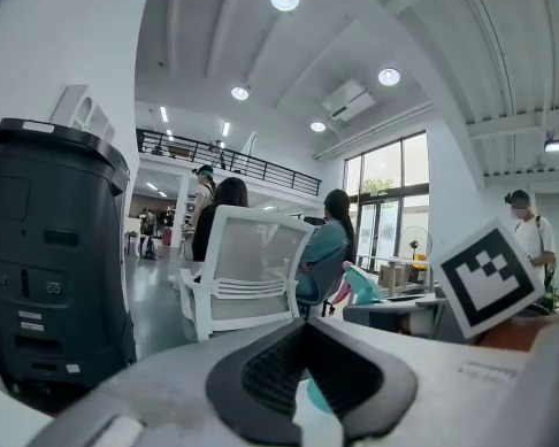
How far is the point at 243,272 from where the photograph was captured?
0.68 meters

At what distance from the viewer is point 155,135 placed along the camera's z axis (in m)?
4.69

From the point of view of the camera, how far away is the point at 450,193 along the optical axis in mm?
2741

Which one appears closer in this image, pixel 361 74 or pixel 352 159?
pixel 361 74

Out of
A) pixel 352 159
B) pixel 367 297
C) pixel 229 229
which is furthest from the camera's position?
pixel 352 159

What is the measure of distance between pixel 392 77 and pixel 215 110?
5.00 m

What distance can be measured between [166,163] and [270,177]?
337.9 cm

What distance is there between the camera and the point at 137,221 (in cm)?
298.7

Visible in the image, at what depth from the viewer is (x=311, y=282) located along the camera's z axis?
41.56 inches

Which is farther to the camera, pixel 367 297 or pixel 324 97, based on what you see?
pixel 324 97

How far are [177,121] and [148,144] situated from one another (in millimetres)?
1172

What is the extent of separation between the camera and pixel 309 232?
770 millimetres

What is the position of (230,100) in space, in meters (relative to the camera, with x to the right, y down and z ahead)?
(-1.638, -3.939, 4.896)

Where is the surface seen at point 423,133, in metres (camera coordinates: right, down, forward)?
(3.754, -2.448, 3.403)

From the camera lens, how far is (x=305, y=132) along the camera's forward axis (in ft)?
20.27

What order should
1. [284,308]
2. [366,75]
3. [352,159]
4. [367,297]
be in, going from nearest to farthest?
1. [367,297]
2. [284,308]
3. [366,75]
4. [352,159]

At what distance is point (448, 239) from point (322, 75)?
5.16 metres

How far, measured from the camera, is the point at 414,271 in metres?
3.18

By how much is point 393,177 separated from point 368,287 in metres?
5.31

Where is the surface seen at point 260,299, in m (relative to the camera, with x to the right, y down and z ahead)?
(-0.090, 0.343, 0.749)

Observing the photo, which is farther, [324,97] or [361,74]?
[324,97]

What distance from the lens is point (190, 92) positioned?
4.39 m

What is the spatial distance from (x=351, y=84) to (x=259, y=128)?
3.23 metres
